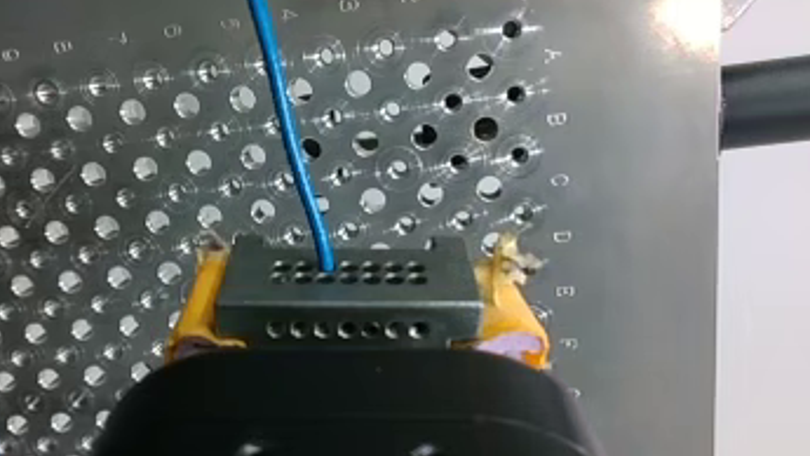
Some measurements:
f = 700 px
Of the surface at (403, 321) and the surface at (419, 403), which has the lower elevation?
The surface at (403, 321)

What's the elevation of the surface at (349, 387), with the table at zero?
~0.169 m

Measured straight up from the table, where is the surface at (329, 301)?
~0.135 m

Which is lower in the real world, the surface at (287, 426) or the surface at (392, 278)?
The surface at (392, 278)

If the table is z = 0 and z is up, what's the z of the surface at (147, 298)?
~0.000 m

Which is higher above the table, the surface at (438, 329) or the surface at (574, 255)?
The surface at (438, 329)

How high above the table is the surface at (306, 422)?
~0.175 m

